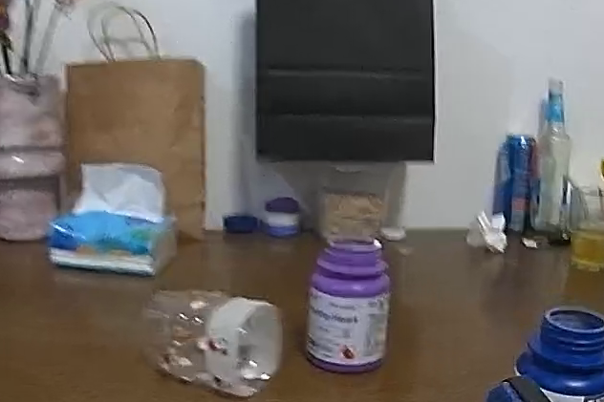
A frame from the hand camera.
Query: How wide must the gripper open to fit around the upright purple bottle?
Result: approximately 6cm
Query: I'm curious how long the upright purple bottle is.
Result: approximately 10cm
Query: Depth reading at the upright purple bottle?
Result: approximately 44cm
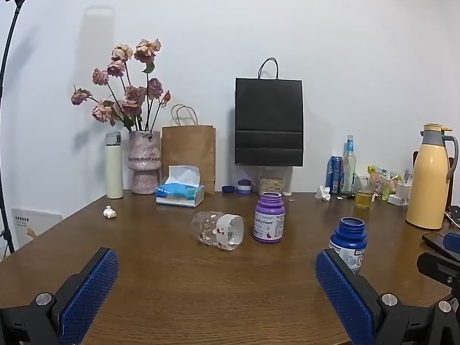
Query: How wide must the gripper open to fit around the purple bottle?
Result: approximately 6cm
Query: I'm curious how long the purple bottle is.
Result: approximately 11cm
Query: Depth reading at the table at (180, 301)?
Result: approximately 28cm
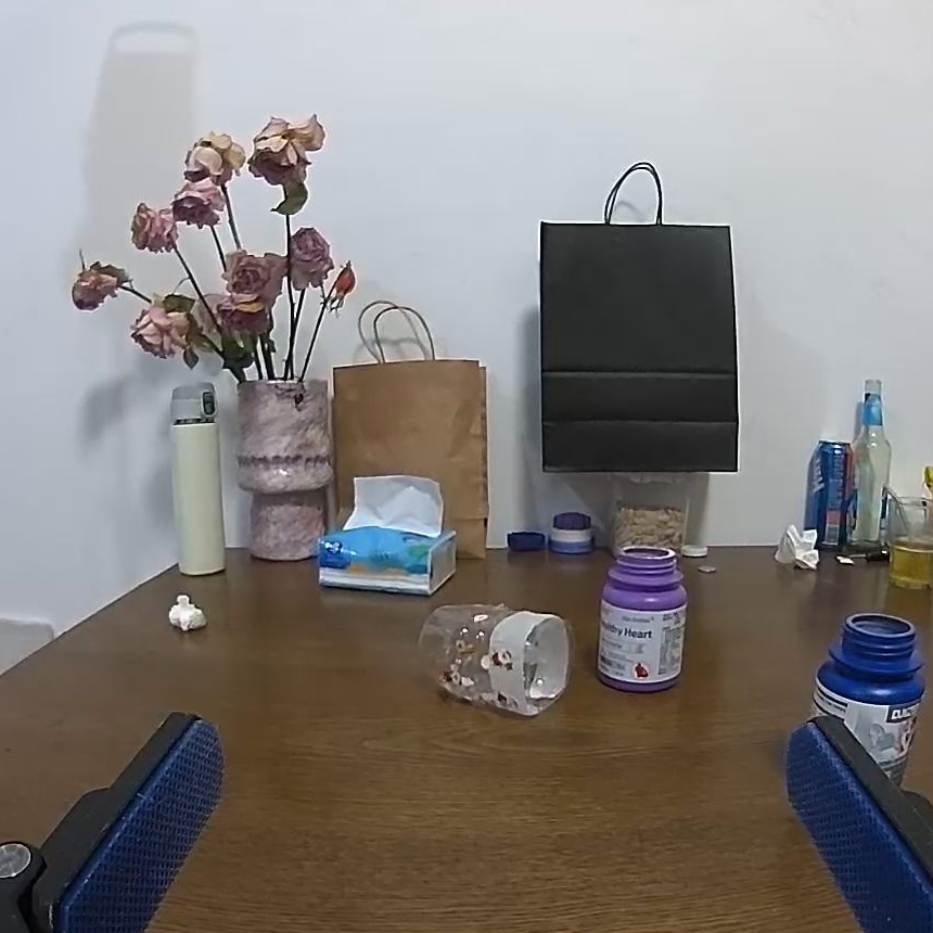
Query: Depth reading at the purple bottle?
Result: approximately 46cm
